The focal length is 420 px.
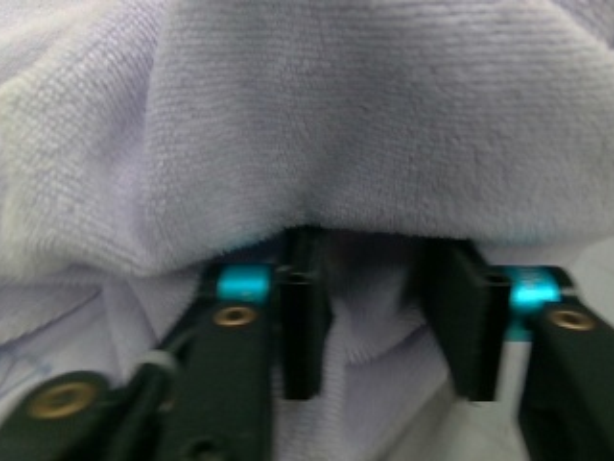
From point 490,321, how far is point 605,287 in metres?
0.065

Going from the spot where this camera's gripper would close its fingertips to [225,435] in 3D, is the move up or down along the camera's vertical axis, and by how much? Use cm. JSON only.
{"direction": "down", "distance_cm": 1.7}

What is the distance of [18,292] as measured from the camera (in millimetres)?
97

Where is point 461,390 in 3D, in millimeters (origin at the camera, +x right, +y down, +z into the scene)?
(30, 31, 78)

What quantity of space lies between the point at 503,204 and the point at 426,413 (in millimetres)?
54

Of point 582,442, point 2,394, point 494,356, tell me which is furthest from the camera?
point 2,394

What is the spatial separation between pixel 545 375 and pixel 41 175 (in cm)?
9.3

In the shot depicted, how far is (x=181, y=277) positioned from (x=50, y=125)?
0.125 feet

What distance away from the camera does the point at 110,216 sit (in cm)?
8.3

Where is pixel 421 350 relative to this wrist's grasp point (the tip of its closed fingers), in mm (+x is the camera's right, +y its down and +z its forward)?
(7, 19, -24)

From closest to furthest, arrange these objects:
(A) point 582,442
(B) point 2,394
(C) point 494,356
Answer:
(A) point 582,442 < (C) point 494,356 < (B) point 2,394

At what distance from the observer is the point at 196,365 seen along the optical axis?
62 mm

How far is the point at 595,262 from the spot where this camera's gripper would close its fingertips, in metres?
0.066

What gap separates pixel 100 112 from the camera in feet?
0.262

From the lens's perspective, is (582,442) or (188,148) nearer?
(582,442)

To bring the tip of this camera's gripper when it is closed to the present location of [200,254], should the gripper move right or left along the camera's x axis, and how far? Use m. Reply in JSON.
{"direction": "left", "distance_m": 0.040}

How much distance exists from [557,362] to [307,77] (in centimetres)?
5.9

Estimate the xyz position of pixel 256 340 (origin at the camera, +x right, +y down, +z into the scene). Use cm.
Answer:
(-0.8, 1.7, 6.6)

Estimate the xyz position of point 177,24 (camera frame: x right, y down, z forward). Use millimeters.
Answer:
(-21, -34, 71)

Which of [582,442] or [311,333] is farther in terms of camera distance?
[311,333]

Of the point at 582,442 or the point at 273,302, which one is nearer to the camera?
the point at 582,442

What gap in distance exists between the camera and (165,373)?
0.064 meters

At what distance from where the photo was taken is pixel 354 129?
7.3cm

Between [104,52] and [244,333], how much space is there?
0.188 ft

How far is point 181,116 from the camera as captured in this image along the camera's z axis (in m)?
0.075

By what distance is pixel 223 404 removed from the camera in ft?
0.179

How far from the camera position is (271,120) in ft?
0.246
